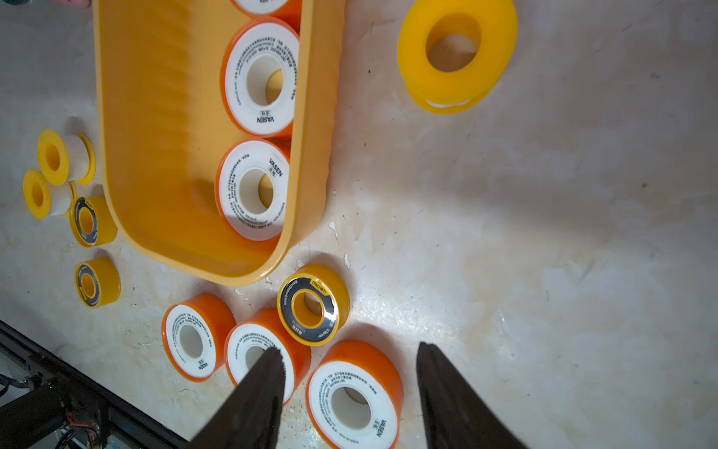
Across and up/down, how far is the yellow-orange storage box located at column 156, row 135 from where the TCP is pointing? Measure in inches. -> You'd go 6.4 inches to the left and 2.0 inches up.
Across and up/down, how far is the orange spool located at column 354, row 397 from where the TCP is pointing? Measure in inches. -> You'd go 0.0 inches to the right and 4.4 inches down.
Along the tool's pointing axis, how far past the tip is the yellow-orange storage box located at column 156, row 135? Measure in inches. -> The yellow-orange storage box located at column 156, row 135: 5.9 inches.
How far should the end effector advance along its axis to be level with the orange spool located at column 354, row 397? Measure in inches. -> About 2.1 inches along the axis.
